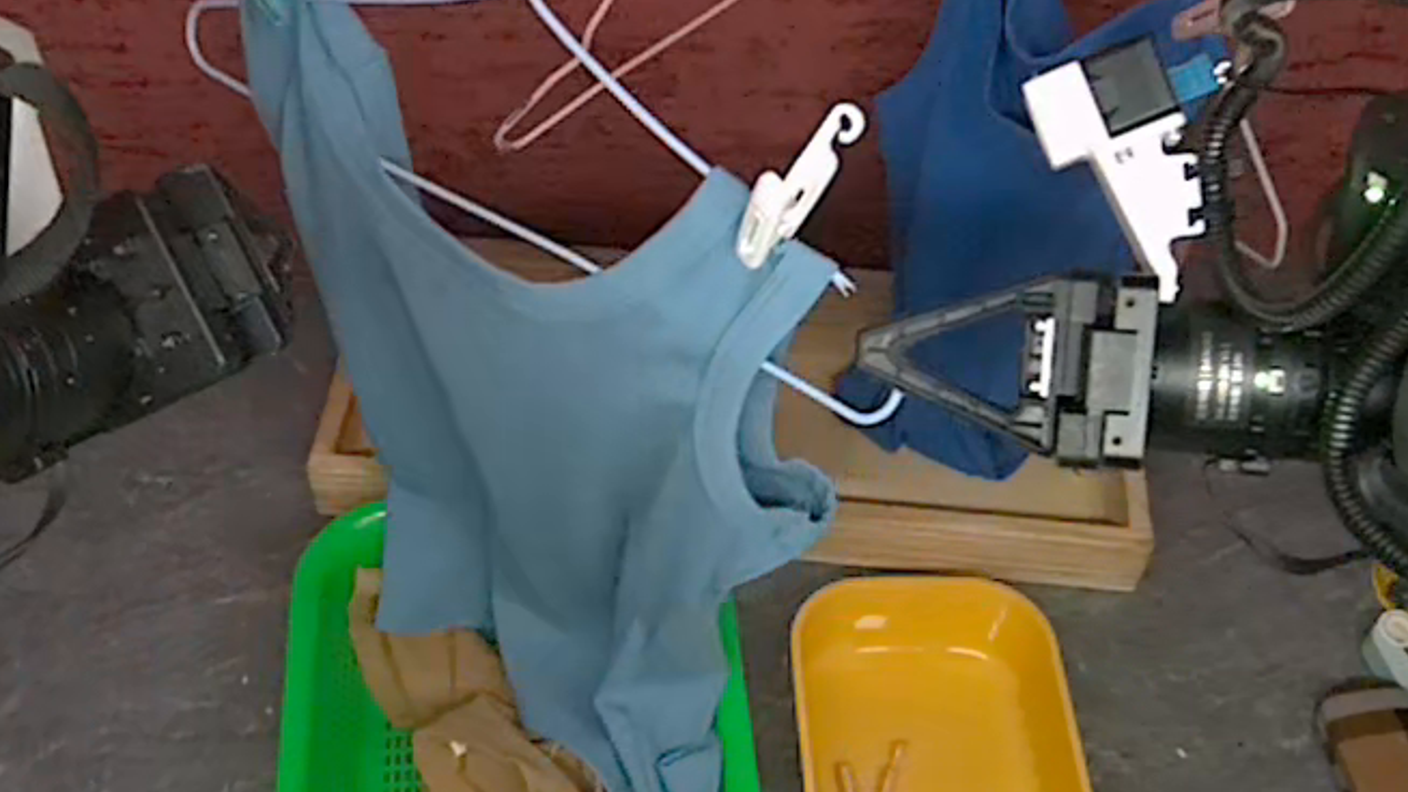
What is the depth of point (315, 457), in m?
1.064
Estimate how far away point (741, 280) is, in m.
0.603
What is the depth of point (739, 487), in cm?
68.4
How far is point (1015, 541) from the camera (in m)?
1.020
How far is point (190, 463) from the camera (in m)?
1.125
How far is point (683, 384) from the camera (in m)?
0.641
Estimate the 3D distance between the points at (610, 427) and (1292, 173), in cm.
72.6
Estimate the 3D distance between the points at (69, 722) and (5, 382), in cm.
62.5
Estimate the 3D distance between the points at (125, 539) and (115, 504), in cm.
3.0
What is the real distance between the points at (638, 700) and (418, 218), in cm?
32.3
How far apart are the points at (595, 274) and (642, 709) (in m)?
0.324
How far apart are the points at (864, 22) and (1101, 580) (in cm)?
40.9
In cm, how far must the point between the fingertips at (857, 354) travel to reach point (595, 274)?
12.8
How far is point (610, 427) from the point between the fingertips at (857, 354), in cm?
15.7
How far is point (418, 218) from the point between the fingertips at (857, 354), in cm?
22.9
